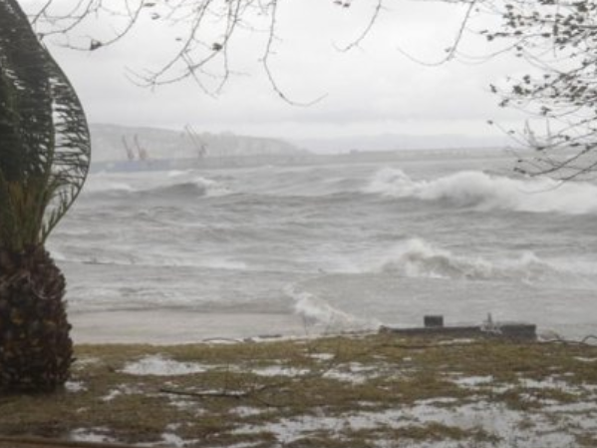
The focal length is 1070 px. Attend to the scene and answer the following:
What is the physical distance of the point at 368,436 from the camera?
7731 mm

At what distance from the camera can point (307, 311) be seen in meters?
20.7

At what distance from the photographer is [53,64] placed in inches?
382

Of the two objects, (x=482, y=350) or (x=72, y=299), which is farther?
(x=72, y=299)

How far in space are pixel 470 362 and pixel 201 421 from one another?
13.4 feet

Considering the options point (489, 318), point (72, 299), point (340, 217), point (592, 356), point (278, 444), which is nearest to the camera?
point (278, 444)

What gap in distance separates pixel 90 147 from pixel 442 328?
6.85m

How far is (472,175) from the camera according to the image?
55943 millimetres

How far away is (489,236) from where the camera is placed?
41.3 metres

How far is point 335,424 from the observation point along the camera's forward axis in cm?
818

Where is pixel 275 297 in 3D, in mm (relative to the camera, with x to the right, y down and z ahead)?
(-515, 1639, 23671)

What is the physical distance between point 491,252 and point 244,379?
88.2 feet

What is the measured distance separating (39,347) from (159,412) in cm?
149

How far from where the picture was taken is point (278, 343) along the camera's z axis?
13863mm

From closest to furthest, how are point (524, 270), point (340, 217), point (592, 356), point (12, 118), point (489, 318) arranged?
point (12, 118)
point (592, 356)
point (489, 318)
point (524, 270)
point (340, 217)

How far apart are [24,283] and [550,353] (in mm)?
6193

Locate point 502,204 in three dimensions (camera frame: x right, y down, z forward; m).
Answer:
(9.55, -0.93, 50.73)

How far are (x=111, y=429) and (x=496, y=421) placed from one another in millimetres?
2932

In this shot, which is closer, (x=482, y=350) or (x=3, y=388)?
(x=3, y=388)

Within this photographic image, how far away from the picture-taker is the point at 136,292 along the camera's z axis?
24.7 m

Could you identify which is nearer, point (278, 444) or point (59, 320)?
point (278, 444)

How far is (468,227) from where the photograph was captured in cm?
4514

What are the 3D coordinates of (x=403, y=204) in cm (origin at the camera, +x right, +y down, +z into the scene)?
(544, -104, 5614)
